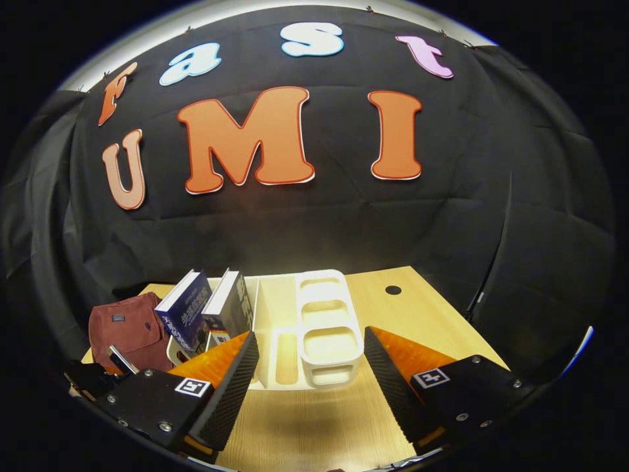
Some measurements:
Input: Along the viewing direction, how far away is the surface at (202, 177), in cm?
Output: Looks like 50.7 centimeters.
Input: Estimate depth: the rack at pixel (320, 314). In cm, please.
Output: 36.8 centimeters from the camera.
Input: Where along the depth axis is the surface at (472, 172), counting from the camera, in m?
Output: About 0.534 meters from the camera.
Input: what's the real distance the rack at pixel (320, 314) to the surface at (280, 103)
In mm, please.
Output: About 556 millimeters apart.
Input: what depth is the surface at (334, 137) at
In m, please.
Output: The surface at (334, 137) sits about 0.484 meters away.
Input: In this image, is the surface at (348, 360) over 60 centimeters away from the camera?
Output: no
